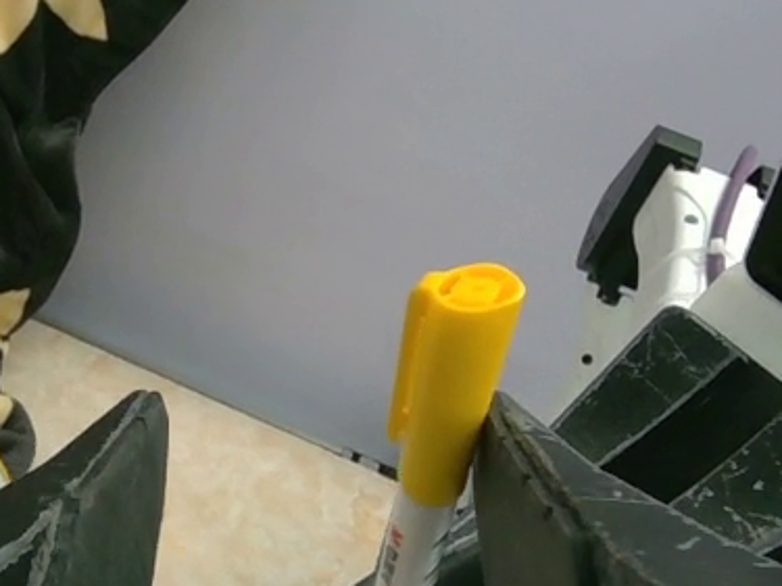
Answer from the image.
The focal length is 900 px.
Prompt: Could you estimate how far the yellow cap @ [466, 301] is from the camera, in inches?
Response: approximately 4.5 in

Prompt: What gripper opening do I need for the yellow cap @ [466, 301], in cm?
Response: approximately 1.3 cm

